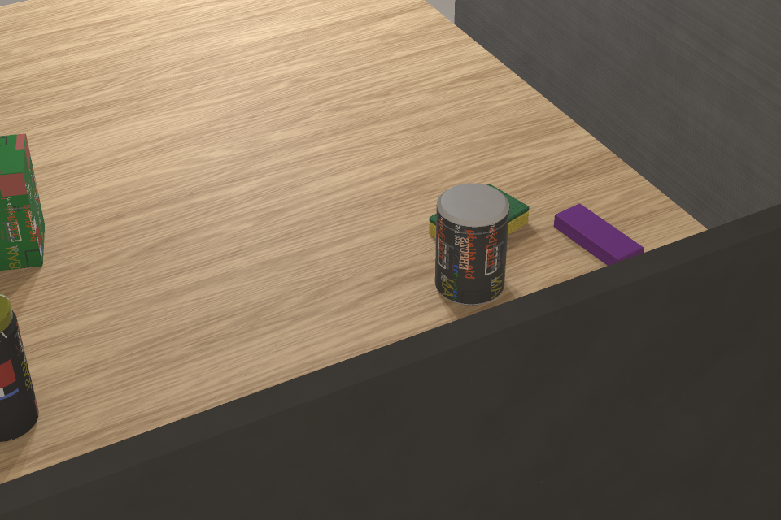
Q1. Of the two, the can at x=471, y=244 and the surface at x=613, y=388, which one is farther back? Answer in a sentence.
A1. The can at x=471, y=244 is more distant.

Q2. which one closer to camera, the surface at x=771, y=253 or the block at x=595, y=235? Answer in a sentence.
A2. That's the surface at x=771, y=253.

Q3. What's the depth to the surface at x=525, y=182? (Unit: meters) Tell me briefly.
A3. Roughly 1.54 m.

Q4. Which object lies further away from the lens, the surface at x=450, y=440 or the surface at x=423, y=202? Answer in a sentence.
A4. The more distant is the surface at x=423, y=202.

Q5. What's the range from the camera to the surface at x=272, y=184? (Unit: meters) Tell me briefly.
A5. Around 1.54 m.

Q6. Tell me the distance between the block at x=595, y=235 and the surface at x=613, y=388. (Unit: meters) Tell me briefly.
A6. About 0.61 m, straight-line.

